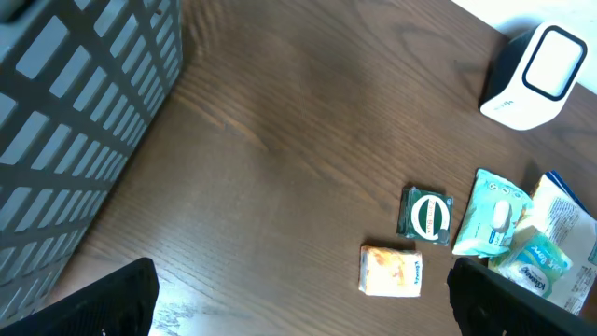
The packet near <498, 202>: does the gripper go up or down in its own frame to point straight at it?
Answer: It's down.
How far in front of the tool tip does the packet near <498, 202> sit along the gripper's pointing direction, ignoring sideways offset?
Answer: Estimated 26.7 cm.
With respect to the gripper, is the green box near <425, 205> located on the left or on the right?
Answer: Right, no doubt.
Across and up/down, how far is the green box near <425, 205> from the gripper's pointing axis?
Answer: Go 15.8 cm right and 13.8 cm down.
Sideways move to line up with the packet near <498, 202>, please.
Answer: It's 26.1 cm right.
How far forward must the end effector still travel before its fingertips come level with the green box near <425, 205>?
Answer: About 25.2 cm along the axis.
